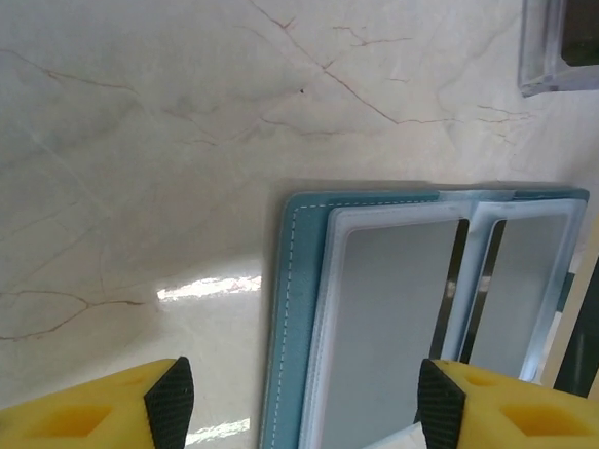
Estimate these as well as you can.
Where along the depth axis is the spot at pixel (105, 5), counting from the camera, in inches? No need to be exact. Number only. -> 3
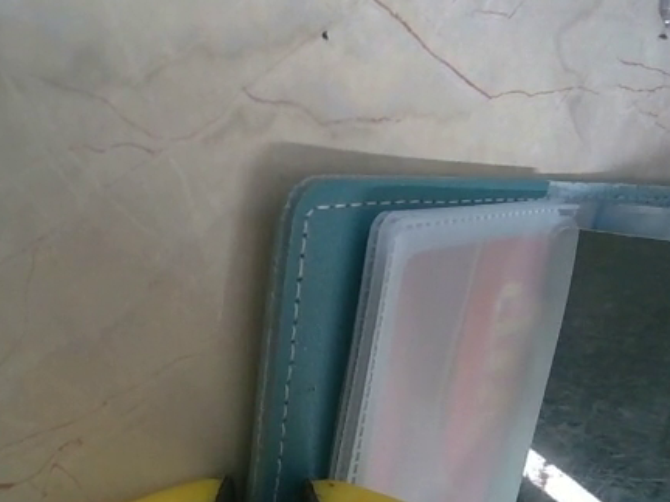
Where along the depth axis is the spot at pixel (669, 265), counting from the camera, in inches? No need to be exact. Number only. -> 5
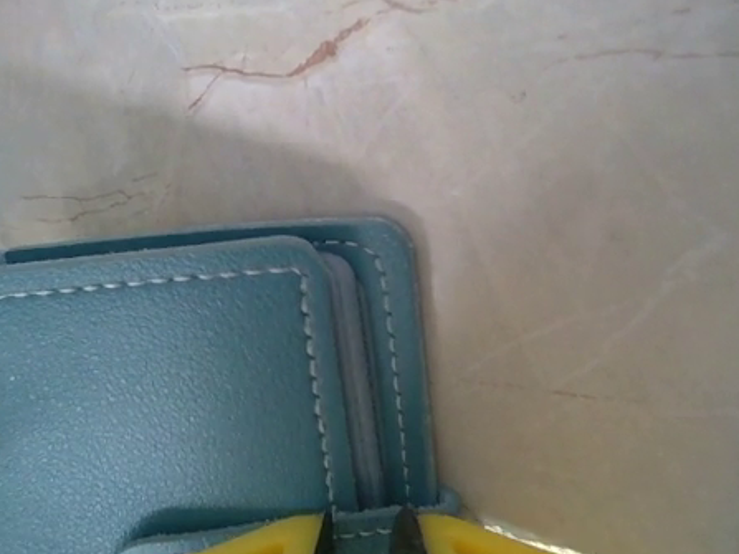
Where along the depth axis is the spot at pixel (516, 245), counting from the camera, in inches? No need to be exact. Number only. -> 3
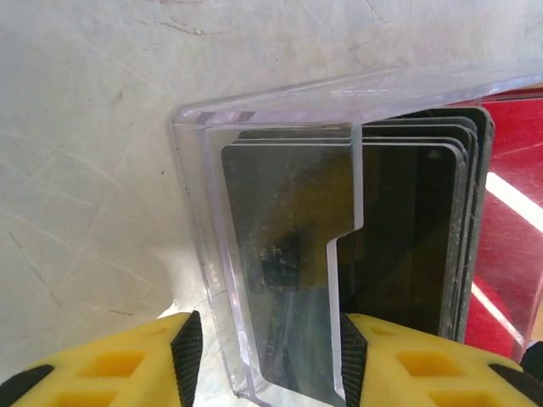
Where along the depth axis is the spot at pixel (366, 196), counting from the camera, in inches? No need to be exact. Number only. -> 3
